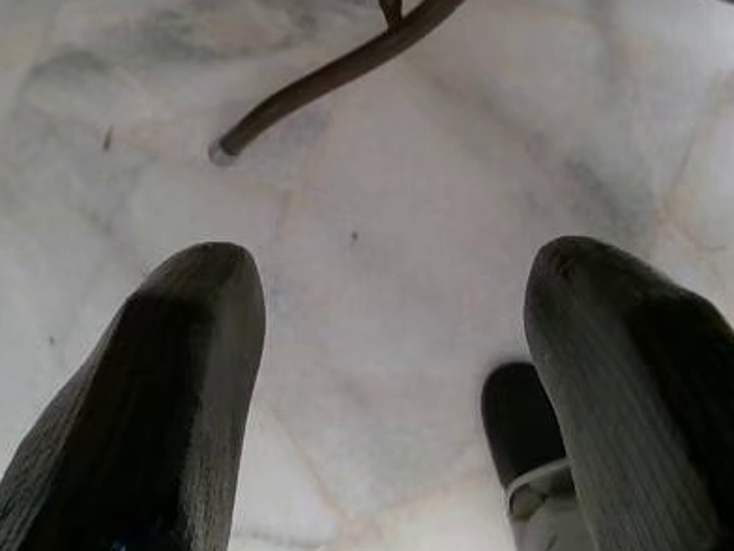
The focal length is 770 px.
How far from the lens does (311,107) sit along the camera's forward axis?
725 mm

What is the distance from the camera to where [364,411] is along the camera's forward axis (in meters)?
0.697

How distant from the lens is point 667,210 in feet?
2.188

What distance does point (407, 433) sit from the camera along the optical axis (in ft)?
2.260

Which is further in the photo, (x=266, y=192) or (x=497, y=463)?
(x=266, y=192)

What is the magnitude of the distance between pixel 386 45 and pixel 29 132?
16.75 inches

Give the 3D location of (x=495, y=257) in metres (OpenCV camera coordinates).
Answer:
(0.114, -0.016, 0.688)

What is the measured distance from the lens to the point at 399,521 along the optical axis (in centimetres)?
68.5

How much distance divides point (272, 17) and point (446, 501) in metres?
0.482

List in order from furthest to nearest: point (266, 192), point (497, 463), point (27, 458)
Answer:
1. point (266, 192)
2. point (497, 463)
3. point (27, 458)

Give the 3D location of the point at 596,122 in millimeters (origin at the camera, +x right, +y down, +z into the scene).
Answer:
(205, -137, 682)

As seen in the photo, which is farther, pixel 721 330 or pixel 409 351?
pixel 409 351

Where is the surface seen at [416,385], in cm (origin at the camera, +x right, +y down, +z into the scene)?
(4.4, 9.7, 69.1)

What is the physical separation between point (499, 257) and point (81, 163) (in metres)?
0.427

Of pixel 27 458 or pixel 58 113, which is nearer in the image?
pixel 27 458

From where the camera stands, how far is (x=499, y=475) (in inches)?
25.13

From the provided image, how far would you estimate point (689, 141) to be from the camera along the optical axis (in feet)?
2.191

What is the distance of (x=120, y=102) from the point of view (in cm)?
76.1

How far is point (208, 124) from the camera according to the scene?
741 mm

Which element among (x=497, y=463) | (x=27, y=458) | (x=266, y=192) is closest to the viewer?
(x=27, y=458)

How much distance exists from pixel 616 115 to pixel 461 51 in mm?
152

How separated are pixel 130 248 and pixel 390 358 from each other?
0.278 m

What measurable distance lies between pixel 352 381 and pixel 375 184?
181mm
